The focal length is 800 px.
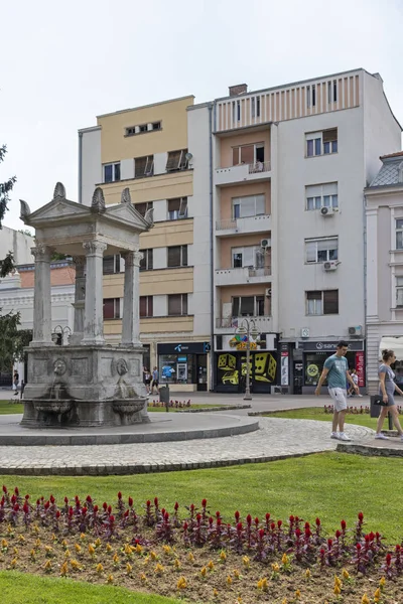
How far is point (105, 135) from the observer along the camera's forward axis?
55812 mm

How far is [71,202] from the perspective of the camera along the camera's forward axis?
18031 mm

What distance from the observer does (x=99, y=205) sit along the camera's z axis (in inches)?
699

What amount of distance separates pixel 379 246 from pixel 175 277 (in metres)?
13.7

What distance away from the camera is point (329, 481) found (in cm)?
1009

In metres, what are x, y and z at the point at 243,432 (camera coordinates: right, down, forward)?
(0.90, 2.81, 17.17)

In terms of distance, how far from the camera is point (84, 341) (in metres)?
17.5

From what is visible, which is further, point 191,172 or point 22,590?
point 191,172

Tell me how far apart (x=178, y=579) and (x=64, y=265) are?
5570 cm

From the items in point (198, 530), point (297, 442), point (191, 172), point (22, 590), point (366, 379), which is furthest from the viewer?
point (191, 172)

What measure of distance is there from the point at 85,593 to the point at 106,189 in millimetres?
51647

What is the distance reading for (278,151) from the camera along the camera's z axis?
48.9 meters

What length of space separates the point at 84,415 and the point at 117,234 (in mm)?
4469

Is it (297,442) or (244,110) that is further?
(244,110)

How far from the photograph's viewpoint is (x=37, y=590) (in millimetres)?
5188

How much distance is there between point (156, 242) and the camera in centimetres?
5259

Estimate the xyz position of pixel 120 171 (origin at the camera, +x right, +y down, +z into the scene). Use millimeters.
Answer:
(-5605, -9017, 55062)

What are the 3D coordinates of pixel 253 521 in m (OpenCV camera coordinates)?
(0.48, 2.04, 7.38)

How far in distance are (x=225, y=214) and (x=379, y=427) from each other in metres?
37.1

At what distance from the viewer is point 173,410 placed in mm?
26578

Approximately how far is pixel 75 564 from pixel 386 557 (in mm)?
2265

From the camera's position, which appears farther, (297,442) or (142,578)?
(297,442)

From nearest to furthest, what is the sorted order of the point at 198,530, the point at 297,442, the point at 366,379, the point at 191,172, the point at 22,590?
the point at 22,590 → the point at 198,530 → the point at 297,442 → the point at 366,379 → the point at 191,172
